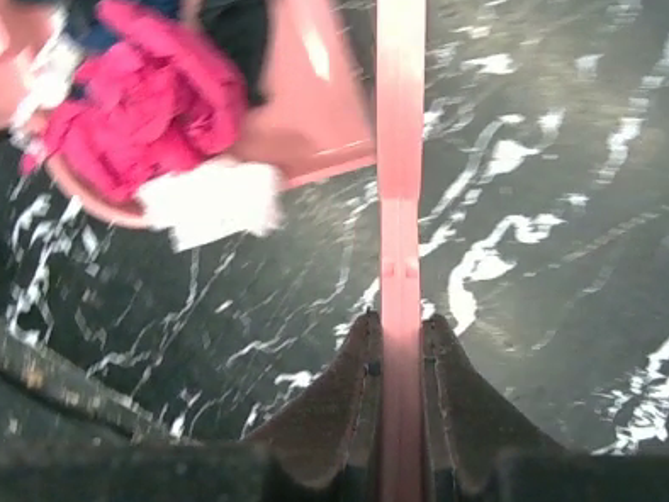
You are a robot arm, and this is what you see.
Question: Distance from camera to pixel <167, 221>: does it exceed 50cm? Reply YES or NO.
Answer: NO

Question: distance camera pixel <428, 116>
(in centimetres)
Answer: Close to 35cm.

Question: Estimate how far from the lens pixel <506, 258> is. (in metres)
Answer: It's roughly 0.36m from the lens.

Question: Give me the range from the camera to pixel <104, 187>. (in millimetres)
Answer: It's 273mm away.

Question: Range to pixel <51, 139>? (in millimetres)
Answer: It's about 268mm away.

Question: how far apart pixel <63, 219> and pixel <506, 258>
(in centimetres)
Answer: 25cm or so.

